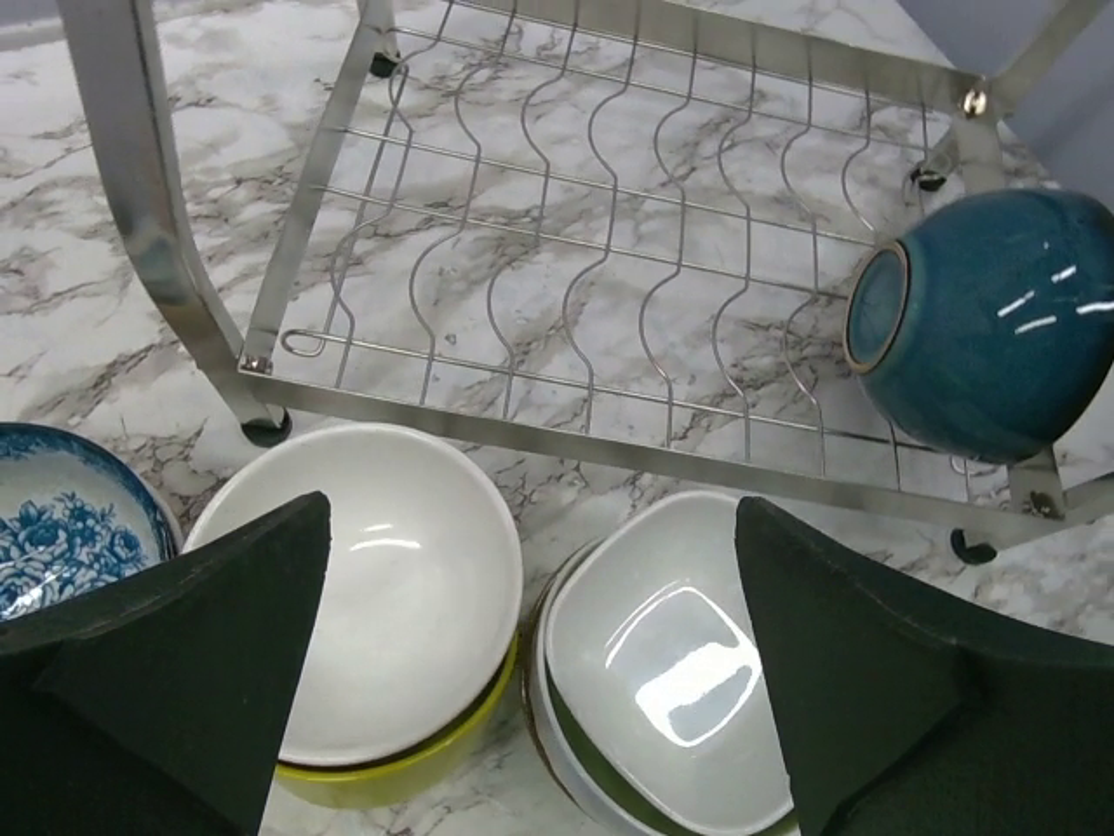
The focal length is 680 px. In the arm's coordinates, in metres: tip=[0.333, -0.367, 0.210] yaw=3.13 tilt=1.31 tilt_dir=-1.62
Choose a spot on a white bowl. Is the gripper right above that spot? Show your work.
White bowl: pixel (423, 582)
Spot straight below the gripper: (498, 598)
Offset right in the image ≈ -0.028 m
Offset up in the image ≈ 0.014 m
Image right, in the arm's axes = (cos(yaw), sin(yaw)) = (cos(3.13), sin(3.13)) = (-1.000, 0.012)
Image up, in the arm's axes = (-sin(yaw), cos(yaw)) = (-0.012, -1.000)
Move = offset right × image right + offset up × image up = -0.028 × (-1.000, 0.012) + 0.014 × (-0.012, -1.000) = (0.028, -0.014) m
Target = tip + move = (0.333, -0.367) + (0.028, -0.014) = (0.361, -0.381) m
Length of the move = √(0.028² + (-0.014)²) = 0.031 m
Lined up (within 0.02 m)? 0.031 ≥ 0.02, so no
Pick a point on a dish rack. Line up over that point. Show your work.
Dish rack: pixel (582, 222)
Spot straight below the gripper: (498, 598)
Offset right in the image ≈ 0.048 m
Offset up in the image ≈ 0.247 m
Image right, in the arm's axes = (cos(yaw), sin(yaw)) = (cos(3.13), sin(3.13)) = (-1.000, 0.012)
Image up, in the arm's axes = (-sin(yaw), cos(yaw)) = (-0.012, -1.000)
Move = offset right × image right + offset up × image up = 0.048 × (-1.000, 0.012) + 0.247 × (-0.012, -1.000) = (-0.051, -0.246) m
Target = tip + move = (0.333, -0.367) + (-0.051, -0.246) = (0.282, -0.613) m
Length of the move = √((-0.051)² + (-0.246)²) = 0.251 m
Already lined up (within 0.02 m)? 0.251 ≥ 0.02, so no
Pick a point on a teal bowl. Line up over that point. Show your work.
Teal bowl: pixel (980, 323)
Spot straight below the gripper: (498, 598)
Offset right in the image ≈ 0.180 m
Offset up in the image ≈ 0.101 m
Image right, in the arm's axes = (cos(yaw), sin(yaw)) = (cos(3.13), sin(3.13)) = (-1.000, 0.012)
Image up, in the arm's axes = (-sin(yaw), cos(yaw)) = (-0.012, -1.000)
Move = offset right × image right + offset up × image up = 0.180 × (-1.000, 0.012) + 0.101 × (-0.012, -1.000) = (-0.181, -0.099) m
Target = tip + move = (0.333, -0.367) + (-0.181, -0.099) = (0.152, -0.466) m
Length of the move = √((-0.181)² + (-0.099)²) = 0.206 m
Already lined up (within 0.02 m)? 0.206 ≥ 0.02, so no
